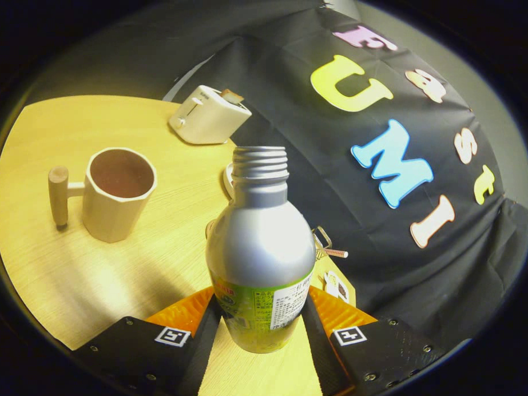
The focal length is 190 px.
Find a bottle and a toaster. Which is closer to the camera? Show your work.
Bottle: pixel (259, 252), depth ~ 8.2 cm
Toaster: pixel (207, 115), depth ~ 40.8 cm
Depths: 8.2 < 40.8
Closer: bottle
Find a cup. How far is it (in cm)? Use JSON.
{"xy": [119, 191], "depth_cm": 21.3}
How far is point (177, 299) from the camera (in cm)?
20.6
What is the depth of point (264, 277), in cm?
8.2
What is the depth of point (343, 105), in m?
0.597
